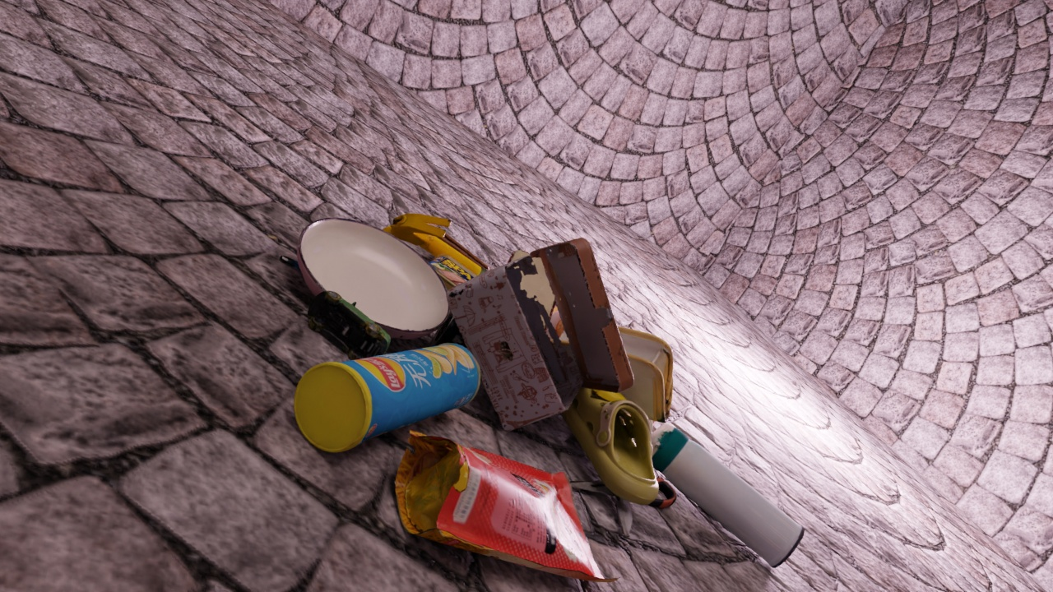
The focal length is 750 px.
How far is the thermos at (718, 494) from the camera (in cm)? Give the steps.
Opposite edges: (651, 434), (793, 550)
Physical size across the line of sight ~ 24.4 cm
Size in the image = sqrt((793 - 651)**2 + (550 - 434)**2) = 183 px
Distance = focal length * physical size / size in the image = 750 * 24.4 / 183 = 100.0 cm
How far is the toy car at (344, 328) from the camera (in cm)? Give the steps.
Opposite edges: (312, 299), (384, 353)
Physical size across the line of sight ~ 9.2 cm
Size in the image = sqrt((384 - 312)**2 + (353 - 299)**2) = 90 px
Distance = focal length * physical size / size in the image = 750 * 9.2 / 90 = 76.7 cm
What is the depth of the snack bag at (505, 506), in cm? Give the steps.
Opposite edges: (399, 516), (616, 579)
Physical size across the line of sight ~ 19.5 cm
Size in the image = sqrt((616 - 399)**2 + (579 - 516)**2) = 226 px
Distance = focal length * physical size / size in the image = 750 * 19.5 / 226 = 64.7 cm
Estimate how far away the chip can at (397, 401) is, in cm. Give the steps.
Opposite edges: (295, 420), (475, 359)
Physical size across the line of sight ~ 17.2 cm
Size in the image = sqrt((475 - 295)**2 + (420 - 359)**2) = 190 px
Distance = focal length * physical size / size in the image = 750 * 17.2 / 190 = 67.9 cm
